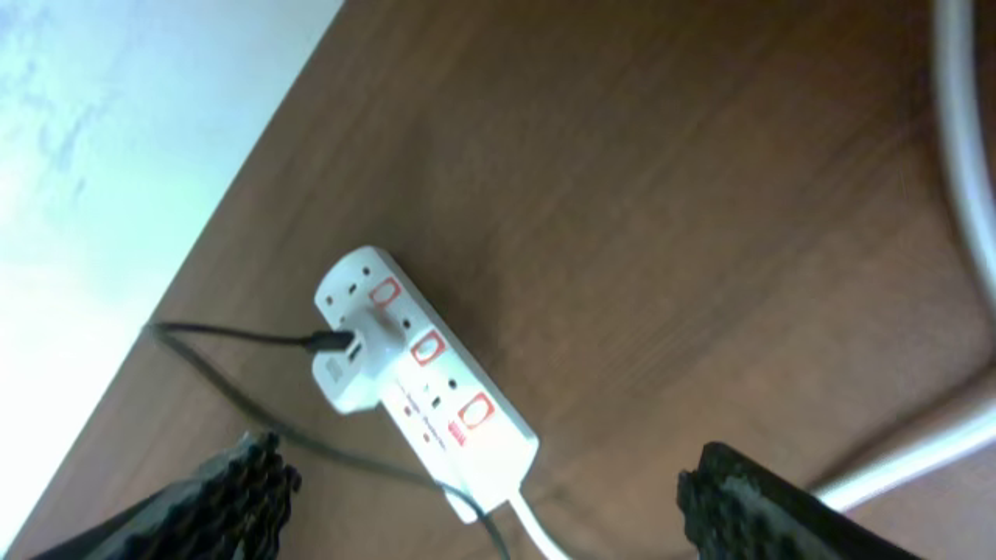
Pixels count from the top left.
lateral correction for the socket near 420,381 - left
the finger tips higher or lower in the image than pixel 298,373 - lower
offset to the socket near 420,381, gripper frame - left: 2.0 inches, down: 5.3 inches, forward: 8.3 inches
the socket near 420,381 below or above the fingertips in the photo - above
